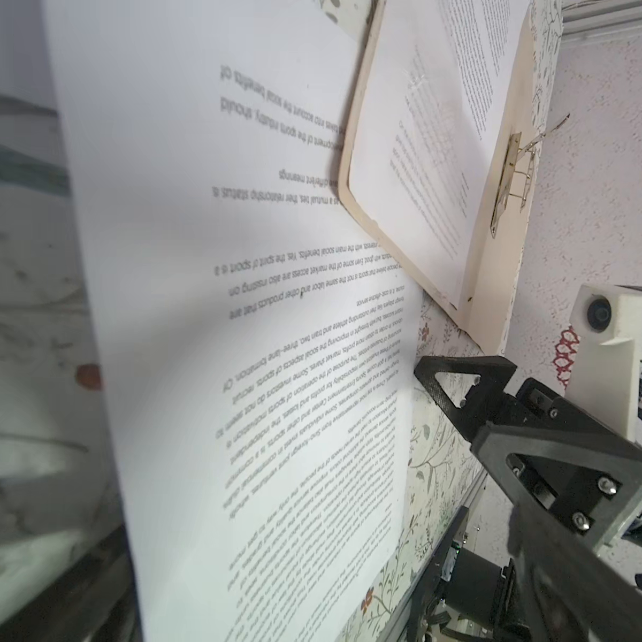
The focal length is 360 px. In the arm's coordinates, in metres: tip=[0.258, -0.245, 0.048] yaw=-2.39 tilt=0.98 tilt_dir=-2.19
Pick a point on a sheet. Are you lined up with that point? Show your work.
Sheet: pixel (253, 308)
Spot straight below the gripper: (222, 457)
Gap right in the image ≈ 0.017 m
Gap up in the image ≈ 0.044 m
Image right, in the arm's axes = (cos(yaw), sin(yaw)) = (cos(-2.39), sin(-2.39)) = (-0.731, -0.683)
Image up, in the arm's axes = (-sin(yaw), cos(yaw)) = (0.683, -0.731)
Move = gap right × image right + gap up × image up = 0.017 × (-0.731, -0.683) + 0.044 × (0.683, -0.731) = (0.018, -0.044) m
Target = tip + move = (0.258, -0.245) + (0.018, -0.044) = (0.276, -0.289) m
Length of the move = √(0.018² + (-0.044)²) = 0.048 m
Lined up (within 0.02 m)? 0.048 ≥ 0.02, so no
